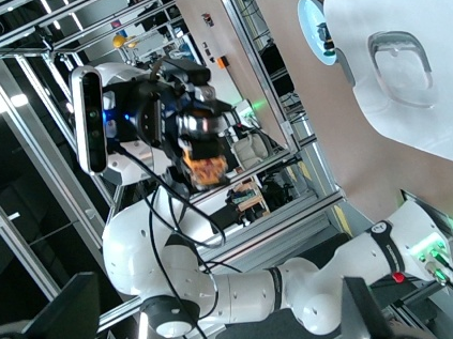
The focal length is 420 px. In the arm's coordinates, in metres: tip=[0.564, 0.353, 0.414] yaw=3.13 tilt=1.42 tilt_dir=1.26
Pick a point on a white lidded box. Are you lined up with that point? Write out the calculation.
White lidded box: pixel (441, 49)
Going straight down, the gripper lands: right of the image
Error right in the image ≈ -0.074 m
Error up in the image ≈ -0.198 m
Image right, in the arm's axes = (cos(yaw), sin(yaw)) = (cos(3.13), sin(3.13)) = (-1.000, 0.012)
Image up, in the arm's axes = (-sin(yaw), cos(yaw)) = (-0.012, -1.000)
Move = error right × image right + error up × image up = -0.074 × (-1.000, 0.012) + (-0.198) × (-0.012, -1.000) = (0.076, 0.197) m
Goal = tip + move = (0.564, 0.353) + (0.076, 0.197) = (0.640, 0.550) m
Distance to move = √(0.076² + 0.197²) = 0.211 m
Lined up (within 0.02 m)? 0.211 ≥ 0.02, so no
